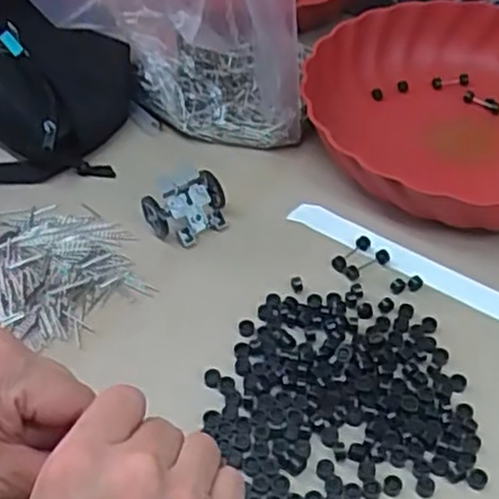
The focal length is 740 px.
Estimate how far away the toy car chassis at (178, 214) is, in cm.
46.8
